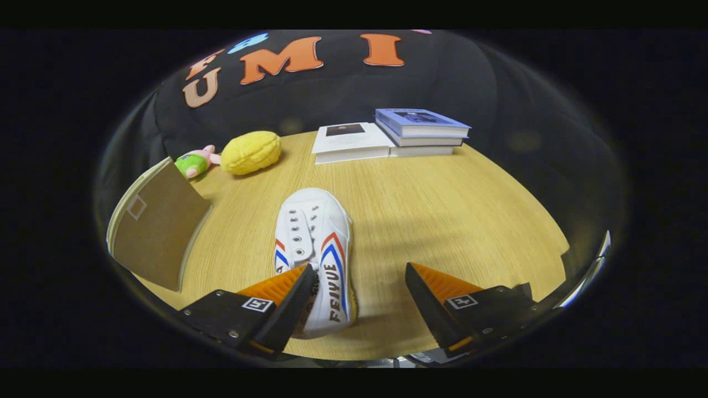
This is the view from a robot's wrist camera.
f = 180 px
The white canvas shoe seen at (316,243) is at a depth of 17 cm.
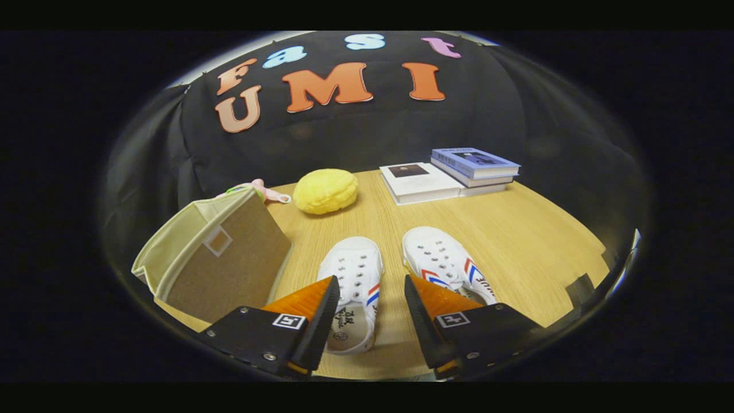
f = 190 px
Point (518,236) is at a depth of 28 cm.
